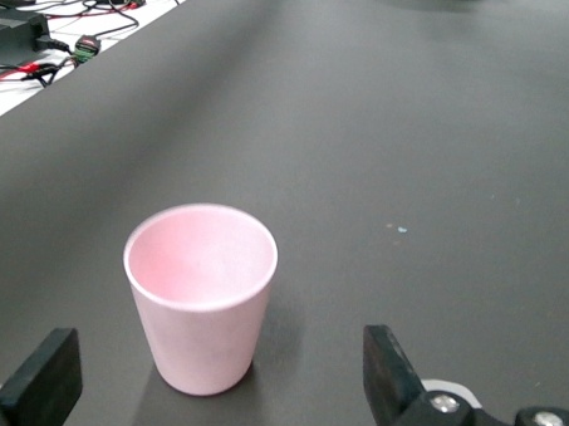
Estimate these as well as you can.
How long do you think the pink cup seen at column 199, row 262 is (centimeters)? Best guess, 10.0 centimeters.
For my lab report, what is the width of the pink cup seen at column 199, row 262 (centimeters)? Roughly 6.5 centimeters.
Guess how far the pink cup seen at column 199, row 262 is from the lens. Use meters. Close to 0.283 meters.
